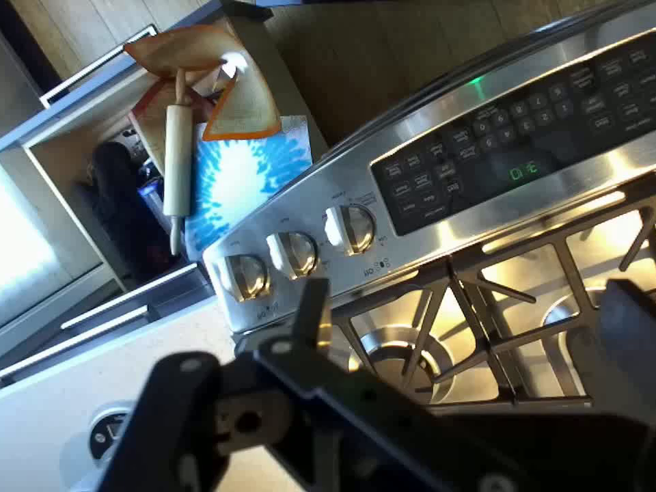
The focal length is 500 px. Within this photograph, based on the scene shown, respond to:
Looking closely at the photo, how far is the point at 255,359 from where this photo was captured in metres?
0.12

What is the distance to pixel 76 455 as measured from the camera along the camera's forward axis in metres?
0.77

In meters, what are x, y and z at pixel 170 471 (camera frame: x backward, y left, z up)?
(-0.085, 0.026, -0.037)

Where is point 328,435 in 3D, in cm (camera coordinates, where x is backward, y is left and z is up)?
(-9.5, 0.0, -3.6)

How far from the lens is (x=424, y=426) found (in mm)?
85

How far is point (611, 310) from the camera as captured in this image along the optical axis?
147mm

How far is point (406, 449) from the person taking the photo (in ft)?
0.26

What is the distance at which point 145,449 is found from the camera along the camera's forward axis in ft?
0.29

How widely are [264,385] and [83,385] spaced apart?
70.5 centimetres

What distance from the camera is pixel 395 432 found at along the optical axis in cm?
8.4

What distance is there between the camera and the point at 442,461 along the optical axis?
0.245ft

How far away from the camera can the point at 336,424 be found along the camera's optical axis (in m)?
0.09

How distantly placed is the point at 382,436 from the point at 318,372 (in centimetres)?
2.9

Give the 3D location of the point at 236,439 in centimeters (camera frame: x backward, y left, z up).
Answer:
(-11.6, 2.1, -4.4)

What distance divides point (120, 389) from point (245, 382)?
26.21 inches

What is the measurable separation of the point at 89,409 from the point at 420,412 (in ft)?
2.50

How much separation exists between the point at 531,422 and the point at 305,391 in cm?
4.4

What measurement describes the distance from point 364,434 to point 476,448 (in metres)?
0.02
